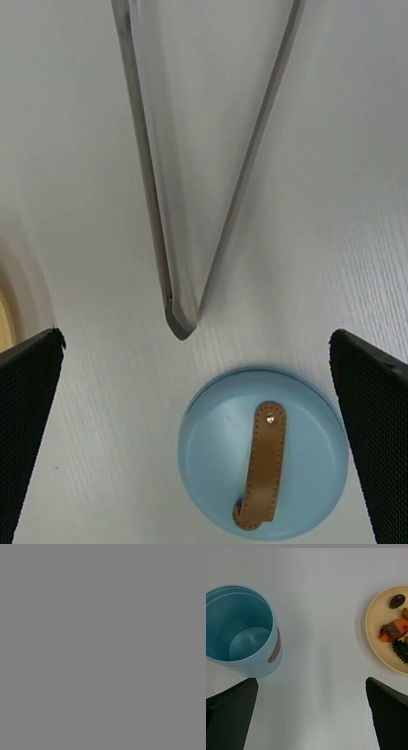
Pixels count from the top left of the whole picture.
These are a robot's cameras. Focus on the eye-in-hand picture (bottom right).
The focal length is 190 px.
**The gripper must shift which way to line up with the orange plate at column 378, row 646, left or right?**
right

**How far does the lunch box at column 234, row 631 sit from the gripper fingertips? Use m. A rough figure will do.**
0.25

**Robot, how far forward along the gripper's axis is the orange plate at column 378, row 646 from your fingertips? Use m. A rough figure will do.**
0.19

